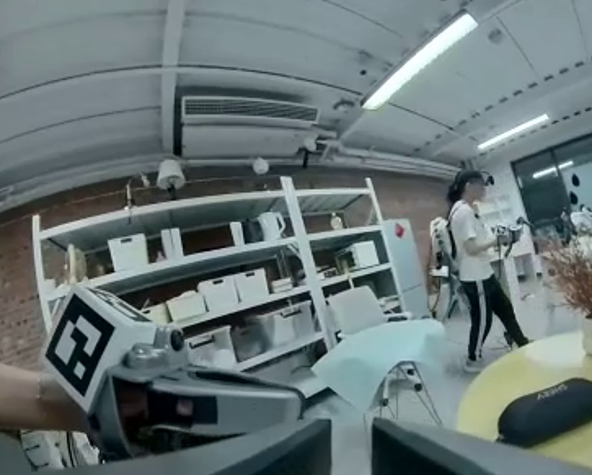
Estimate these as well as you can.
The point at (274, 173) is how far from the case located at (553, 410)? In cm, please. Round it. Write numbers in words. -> Two hundred ninety-four centimetres.
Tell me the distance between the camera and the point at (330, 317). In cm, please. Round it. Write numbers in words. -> One hundred ninety-nine centimetres.
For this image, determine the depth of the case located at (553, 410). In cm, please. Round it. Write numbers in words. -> Fifteen centimetres.
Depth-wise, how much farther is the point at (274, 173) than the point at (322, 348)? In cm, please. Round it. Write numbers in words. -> Sixty-nine centimetres.
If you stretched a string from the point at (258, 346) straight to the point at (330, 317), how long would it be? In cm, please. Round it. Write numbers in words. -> Sixty-four centimetres.
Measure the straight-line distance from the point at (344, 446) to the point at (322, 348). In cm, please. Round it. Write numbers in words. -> One hundred five centimetres.
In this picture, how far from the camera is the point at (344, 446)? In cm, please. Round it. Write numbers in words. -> One hundred seventeen centimetres.
